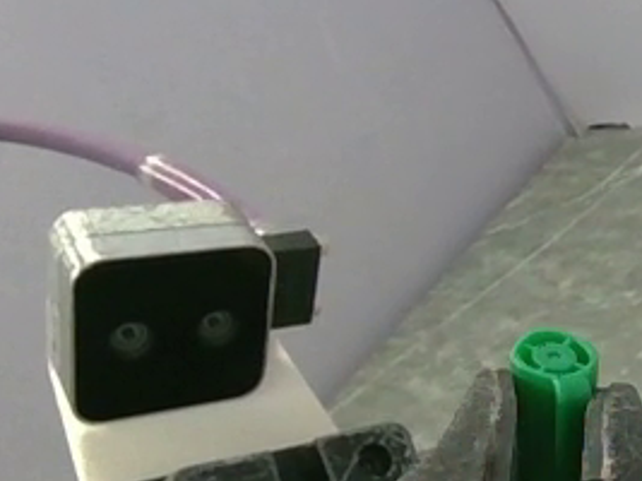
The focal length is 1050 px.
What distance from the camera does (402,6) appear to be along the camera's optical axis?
92.3 centimetres

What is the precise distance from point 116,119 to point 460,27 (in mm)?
315

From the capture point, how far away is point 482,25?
96.3cm

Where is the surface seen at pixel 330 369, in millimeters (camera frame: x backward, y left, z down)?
(-906, -11, 108)

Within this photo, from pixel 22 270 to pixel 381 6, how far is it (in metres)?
0.353

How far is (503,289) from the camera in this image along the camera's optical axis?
0.848 m

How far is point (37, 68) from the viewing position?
789mm

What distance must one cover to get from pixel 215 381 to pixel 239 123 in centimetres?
62.3

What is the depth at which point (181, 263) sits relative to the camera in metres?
0.233

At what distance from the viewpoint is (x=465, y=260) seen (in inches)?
36.34

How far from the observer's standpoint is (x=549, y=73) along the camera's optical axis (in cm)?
98.8

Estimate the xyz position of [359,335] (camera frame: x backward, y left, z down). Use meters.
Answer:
(-0.917, -0.035, 0.081)

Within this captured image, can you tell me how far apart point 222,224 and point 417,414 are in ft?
1.848

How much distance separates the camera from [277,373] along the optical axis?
10.18 inches

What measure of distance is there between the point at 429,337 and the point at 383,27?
26.8cm

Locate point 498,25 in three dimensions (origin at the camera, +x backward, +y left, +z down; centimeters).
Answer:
(-97.4, -16.5, -20.1)

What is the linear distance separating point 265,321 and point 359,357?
675mm

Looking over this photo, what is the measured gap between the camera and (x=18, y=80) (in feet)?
2.572
